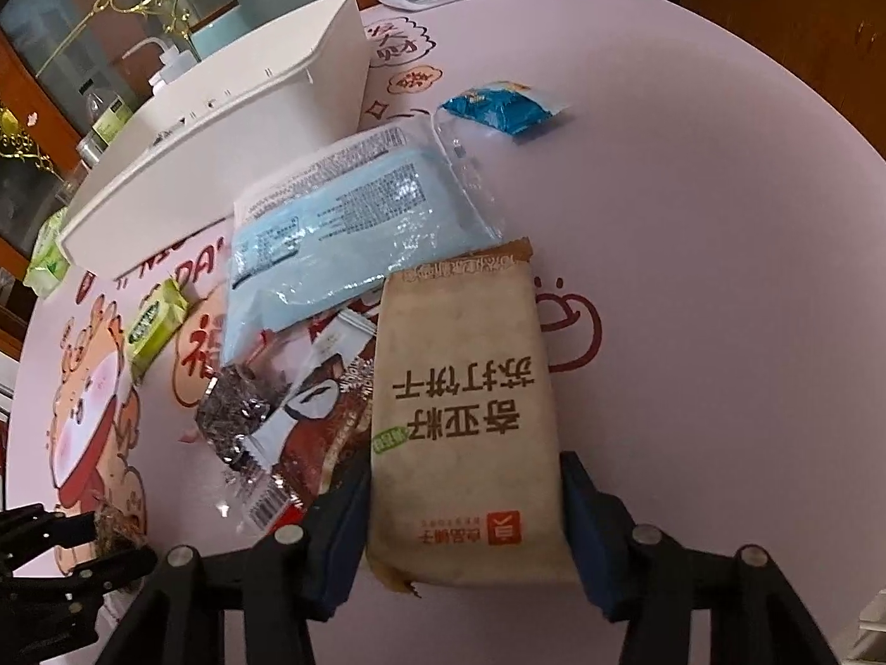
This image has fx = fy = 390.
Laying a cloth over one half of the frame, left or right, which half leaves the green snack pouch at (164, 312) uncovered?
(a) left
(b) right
(b)
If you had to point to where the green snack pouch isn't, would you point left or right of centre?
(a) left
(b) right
(b)
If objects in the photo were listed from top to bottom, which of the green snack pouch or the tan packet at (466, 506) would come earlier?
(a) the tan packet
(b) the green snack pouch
(b)
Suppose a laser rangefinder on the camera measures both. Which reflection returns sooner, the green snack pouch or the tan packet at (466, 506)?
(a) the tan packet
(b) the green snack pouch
(a)
